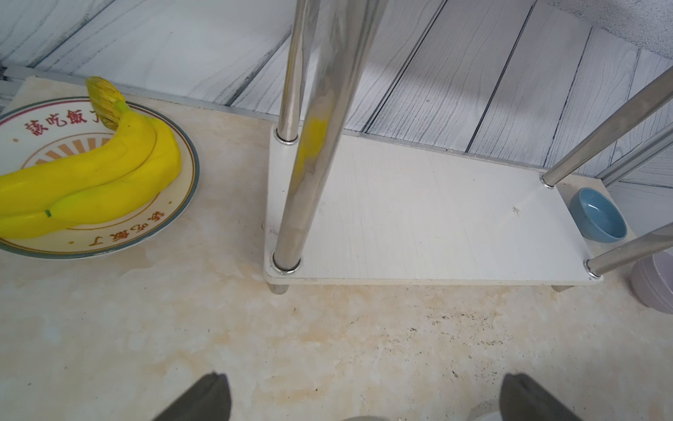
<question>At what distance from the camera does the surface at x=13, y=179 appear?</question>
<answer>25 centimeters</answer>
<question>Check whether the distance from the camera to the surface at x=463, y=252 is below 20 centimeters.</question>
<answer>no</answer>
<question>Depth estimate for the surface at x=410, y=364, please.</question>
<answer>34 centimeters</answer>
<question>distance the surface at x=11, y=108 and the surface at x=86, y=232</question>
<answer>18 centimeters</answer>
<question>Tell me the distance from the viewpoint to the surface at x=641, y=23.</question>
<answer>42 centimeters</answer>
